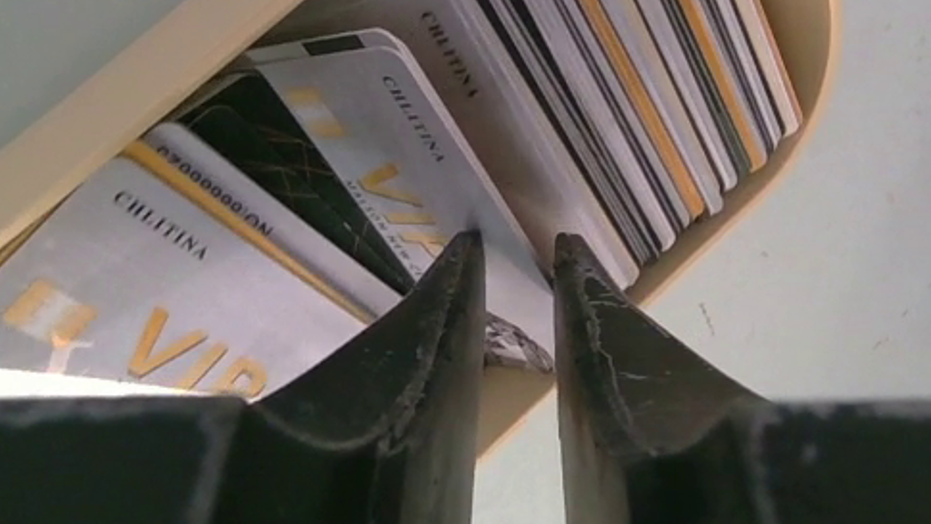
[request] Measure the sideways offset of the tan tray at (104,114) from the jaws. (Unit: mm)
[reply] 62 millimeters to the left
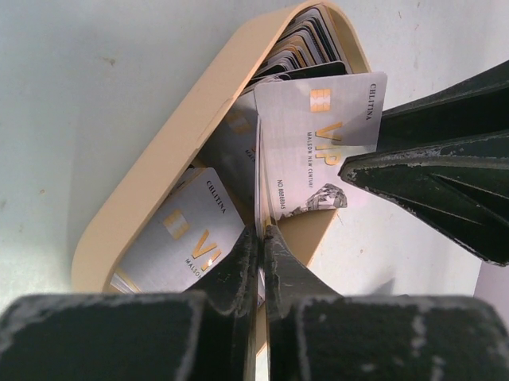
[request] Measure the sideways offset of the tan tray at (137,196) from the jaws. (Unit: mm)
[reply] 47 millimeters to the left
